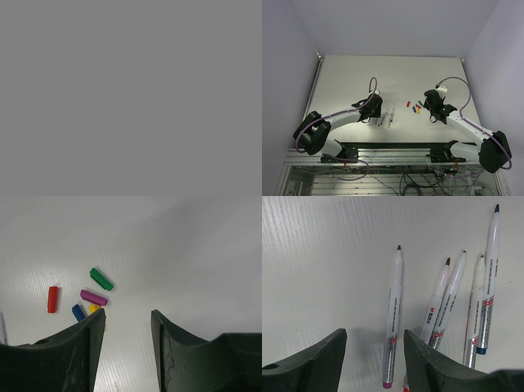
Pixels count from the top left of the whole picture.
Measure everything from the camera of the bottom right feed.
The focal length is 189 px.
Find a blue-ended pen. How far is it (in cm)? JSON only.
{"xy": [488, 280], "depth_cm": 16.9}
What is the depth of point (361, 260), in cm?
15.8
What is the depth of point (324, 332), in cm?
16.9
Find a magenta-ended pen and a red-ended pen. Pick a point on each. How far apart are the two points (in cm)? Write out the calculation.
Magenta-ended pen: at (392, 319), depth ≈ 17.1 cm
Red-ended pen: at (436, 307), depth ≈ 17.1 cm
Difference across the image ≈ 4.2 cm
Depth difference = 17.1 − 17.1 = 0.0 cm
Total distance = √(difference across the image² + depth difference²) = √(4.2² + 0.0²) = 4.2 cm
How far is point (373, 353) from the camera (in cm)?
17.8
